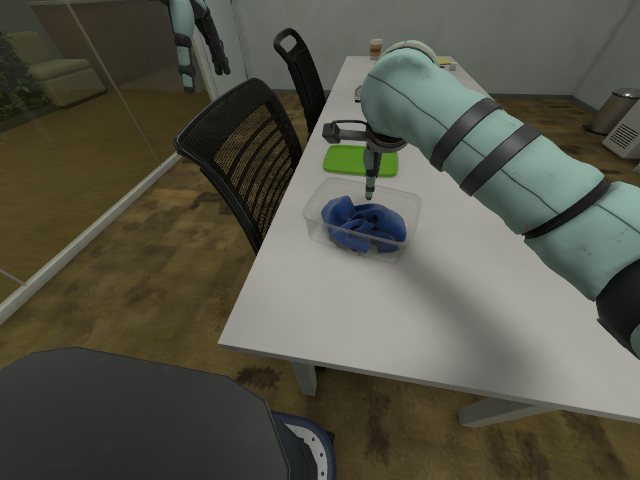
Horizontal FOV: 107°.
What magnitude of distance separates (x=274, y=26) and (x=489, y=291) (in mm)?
4100

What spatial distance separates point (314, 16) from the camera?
9.834 feet

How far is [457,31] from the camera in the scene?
9.442 ft

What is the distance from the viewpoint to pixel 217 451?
17.5 cm

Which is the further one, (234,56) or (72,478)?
(234,56)

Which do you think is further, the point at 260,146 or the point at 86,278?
the point at 86,278

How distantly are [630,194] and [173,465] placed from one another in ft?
1.224

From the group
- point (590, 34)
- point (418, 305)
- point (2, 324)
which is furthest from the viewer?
point (590, 34)

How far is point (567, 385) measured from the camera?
0.317 meters

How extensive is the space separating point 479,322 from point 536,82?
4356 millimetres

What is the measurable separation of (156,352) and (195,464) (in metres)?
1.180

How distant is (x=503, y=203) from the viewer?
0.669 ft

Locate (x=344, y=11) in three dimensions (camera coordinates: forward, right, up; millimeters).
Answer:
(2918, 303, 2830)

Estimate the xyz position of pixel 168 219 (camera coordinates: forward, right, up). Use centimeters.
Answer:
(171.5, -110.3, 14.9)

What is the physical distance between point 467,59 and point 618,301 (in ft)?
13.491

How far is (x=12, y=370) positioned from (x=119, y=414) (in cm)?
12.5

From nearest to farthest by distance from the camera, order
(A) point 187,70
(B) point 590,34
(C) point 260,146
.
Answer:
(A) point 187,70
(C) point 260,146
(B) point 590,34

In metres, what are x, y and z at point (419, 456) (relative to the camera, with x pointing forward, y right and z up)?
(0.821, 0.347, -0.754)

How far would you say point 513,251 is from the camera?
475 mm

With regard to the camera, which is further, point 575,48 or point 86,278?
point 575,48

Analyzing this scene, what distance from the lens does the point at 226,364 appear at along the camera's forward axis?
104.0 centimetres

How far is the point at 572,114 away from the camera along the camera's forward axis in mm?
2822

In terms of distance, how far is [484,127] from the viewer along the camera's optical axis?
199 millimetres
